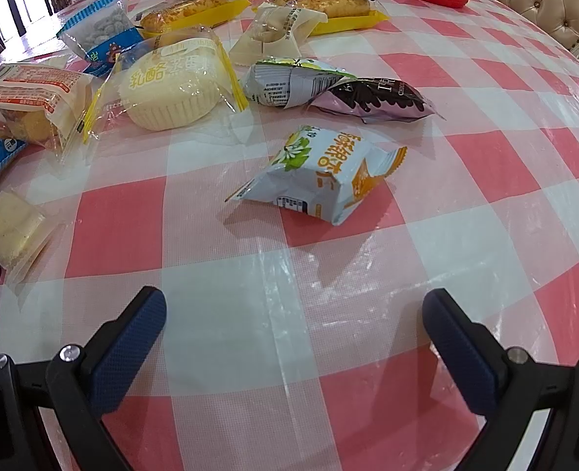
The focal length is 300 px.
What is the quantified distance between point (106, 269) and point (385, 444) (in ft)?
0.455

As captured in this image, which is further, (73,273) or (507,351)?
(73,273)

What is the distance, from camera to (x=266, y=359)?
0.348 feet

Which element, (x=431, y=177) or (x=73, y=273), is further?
(x=431, y=177)

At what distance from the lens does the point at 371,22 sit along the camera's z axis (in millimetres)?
235

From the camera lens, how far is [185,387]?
0.327 feet

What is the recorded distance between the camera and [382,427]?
91 mm

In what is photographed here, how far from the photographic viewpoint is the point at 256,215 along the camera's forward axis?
0.137 meters

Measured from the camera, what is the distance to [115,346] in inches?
2.88

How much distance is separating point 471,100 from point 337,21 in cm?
14.1

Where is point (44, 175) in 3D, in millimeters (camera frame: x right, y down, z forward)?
(-168, -35, 153)

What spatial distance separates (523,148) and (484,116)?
39 millimetres

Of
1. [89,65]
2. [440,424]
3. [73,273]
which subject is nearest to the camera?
[440,424]

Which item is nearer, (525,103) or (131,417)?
(131,417)

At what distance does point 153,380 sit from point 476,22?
1.747ft

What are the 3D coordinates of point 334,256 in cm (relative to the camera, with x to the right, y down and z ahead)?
(1.9, 0.9, 12.6)

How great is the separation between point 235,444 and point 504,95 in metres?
0.308

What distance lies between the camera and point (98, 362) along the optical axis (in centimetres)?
6.5

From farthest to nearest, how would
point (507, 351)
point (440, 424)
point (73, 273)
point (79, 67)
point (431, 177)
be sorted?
point (79, 67)
point (431, 177)
point (73, 273)
point (440, 424)
point (507, 351)

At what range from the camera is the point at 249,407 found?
9.7 cm

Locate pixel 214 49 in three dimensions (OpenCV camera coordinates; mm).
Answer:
(-46, -111, 153)

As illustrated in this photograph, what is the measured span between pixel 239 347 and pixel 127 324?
43mm

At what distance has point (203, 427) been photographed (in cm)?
9.2
